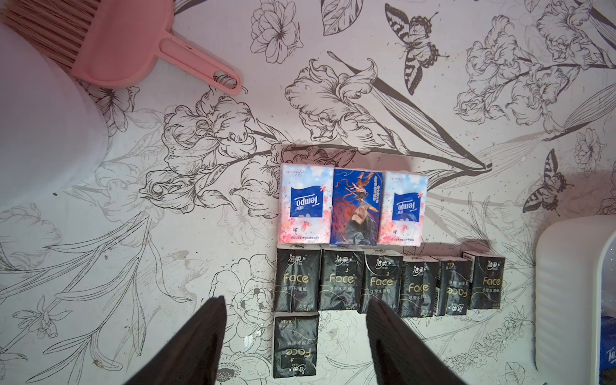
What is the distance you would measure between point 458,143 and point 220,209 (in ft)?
0.959

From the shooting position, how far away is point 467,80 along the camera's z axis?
0.871ft

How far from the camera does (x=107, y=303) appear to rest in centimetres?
21.4

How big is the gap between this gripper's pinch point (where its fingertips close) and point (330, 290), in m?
0.145

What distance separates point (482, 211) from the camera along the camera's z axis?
0.281 m

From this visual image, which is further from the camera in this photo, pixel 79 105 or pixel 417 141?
pixel 417 141

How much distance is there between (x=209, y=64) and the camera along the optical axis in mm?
215

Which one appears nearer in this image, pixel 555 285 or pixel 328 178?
pixel 328 178

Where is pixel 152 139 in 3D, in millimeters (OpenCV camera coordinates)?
(-143, -45, 212)

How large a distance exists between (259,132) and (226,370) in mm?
247

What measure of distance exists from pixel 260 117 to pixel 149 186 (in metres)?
0.128

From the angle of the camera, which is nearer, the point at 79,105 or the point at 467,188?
the point at 79,105

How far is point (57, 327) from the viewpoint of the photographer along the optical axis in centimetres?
20.8

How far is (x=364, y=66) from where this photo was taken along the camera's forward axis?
24.3 cm

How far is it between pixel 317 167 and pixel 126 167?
185mm

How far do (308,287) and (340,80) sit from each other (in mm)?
212

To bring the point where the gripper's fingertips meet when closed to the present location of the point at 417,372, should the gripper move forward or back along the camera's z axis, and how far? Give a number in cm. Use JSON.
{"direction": "back", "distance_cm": 3.6}

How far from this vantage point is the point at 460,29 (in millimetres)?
259

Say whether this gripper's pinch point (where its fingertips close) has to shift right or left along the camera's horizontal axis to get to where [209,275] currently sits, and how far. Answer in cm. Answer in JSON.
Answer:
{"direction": "left", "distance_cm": 9.5}

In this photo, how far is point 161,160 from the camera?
215 mm

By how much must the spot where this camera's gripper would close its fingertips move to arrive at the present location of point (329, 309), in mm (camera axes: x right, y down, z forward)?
(33, 69, 135)

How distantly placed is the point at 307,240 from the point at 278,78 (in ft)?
0.527

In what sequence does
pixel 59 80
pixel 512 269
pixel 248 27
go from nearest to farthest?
pixel 59 80
pixel 248 27
pixel 512 269

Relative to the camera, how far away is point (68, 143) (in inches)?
5.76

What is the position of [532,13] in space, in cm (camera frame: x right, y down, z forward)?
(29.7, -20.8, 27.5)

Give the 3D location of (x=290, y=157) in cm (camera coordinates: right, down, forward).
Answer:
(-0.9, -3.2, 23.6)

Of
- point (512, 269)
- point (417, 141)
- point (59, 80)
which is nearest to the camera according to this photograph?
point (59, 80)
